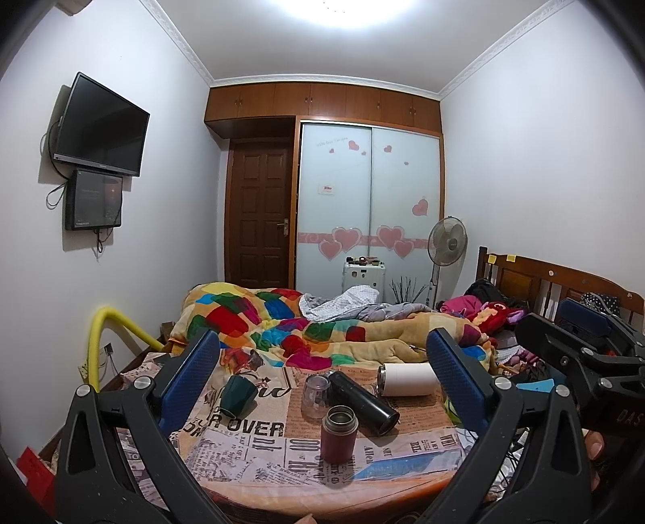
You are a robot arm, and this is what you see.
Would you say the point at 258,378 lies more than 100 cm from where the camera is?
No.
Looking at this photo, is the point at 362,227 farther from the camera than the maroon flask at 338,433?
Yes.
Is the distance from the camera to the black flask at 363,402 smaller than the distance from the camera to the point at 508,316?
Yes.
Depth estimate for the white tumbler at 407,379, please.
That's 49.9 cm.
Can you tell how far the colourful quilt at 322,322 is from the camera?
Its depth is about 113.5 cm.
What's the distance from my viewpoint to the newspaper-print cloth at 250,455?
Maybe 34.1 cm.
